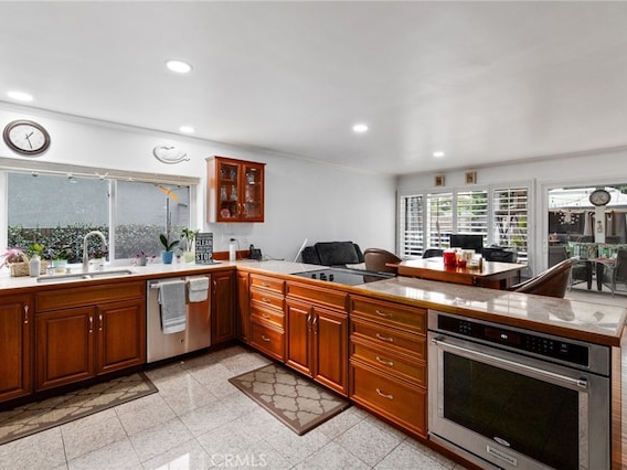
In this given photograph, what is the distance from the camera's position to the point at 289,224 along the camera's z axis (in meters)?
4.99

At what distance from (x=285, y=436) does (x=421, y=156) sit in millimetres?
4251

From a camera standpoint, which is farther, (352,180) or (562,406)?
(352,180)

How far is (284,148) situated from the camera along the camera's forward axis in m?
4.52

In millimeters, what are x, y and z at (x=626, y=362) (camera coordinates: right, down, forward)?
(3094, 1260, 3249)

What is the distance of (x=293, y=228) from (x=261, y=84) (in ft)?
9.12

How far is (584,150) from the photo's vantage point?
4638 mm

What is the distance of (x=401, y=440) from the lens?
2047mm

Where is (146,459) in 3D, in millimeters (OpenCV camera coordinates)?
(-954, 1280, 1872)

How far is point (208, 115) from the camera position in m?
3.17

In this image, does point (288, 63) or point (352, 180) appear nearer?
point (288, 63)

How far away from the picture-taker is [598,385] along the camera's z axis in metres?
1.33

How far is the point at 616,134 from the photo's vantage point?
3788 millimetres

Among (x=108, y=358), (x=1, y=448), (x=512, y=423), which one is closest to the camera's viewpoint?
(x=512, y=423)

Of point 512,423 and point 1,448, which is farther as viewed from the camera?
point 1,448

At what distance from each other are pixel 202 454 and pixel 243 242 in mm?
2778

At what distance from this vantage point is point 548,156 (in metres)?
4.99

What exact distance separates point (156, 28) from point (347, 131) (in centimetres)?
232

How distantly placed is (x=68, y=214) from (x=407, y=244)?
584 cm

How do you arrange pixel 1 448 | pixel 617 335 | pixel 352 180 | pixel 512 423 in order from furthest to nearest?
pixel 352 180 > pixel 1 448 > pixel 512 423 > pixel 617 335

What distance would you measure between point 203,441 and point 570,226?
5700 millimetres

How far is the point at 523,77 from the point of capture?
2356mm

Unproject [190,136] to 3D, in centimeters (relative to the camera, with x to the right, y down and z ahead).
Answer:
(-147, -118, 391)
